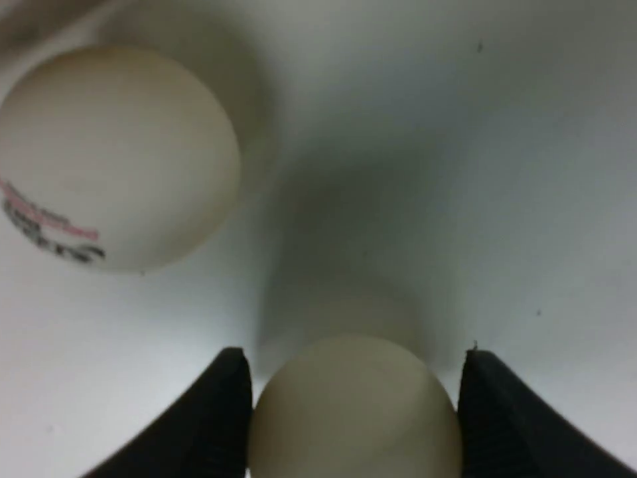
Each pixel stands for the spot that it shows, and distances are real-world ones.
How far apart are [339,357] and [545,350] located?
0.050 metres

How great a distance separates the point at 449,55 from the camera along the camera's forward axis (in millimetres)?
117

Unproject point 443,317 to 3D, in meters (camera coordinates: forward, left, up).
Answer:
(0.126, -0.027, -0.017)

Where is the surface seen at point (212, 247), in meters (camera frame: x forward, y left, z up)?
(0.127, 0.022, -0.002)

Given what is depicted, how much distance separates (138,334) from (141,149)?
0.185ft

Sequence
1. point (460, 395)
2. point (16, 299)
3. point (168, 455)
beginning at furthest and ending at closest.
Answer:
point (16, 299)
point (460, 395)
point (168, 455)

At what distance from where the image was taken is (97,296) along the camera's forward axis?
0.428 feet

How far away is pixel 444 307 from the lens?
126 millimetres

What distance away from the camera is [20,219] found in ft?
0.304

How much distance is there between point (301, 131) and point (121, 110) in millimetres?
42

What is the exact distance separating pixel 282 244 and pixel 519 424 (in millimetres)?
60

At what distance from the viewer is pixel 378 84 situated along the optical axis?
119 millimetres

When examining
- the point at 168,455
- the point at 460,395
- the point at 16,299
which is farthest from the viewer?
the point at 16,299

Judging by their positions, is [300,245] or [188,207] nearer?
[188,207]

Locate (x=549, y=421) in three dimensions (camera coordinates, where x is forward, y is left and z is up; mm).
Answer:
(86, -34, -27)

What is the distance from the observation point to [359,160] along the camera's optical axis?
0.122 metres

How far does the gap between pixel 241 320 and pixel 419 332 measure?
1.51 inches

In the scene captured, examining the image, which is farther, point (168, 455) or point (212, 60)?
point (212, 60)

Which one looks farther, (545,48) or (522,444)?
(545,48)

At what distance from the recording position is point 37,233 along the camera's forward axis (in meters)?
0.093

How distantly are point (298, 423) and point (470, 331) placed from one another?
0.153 ft

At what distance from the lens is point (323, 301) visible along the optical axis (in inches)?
5.01

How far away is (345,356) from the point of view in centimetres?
10.3
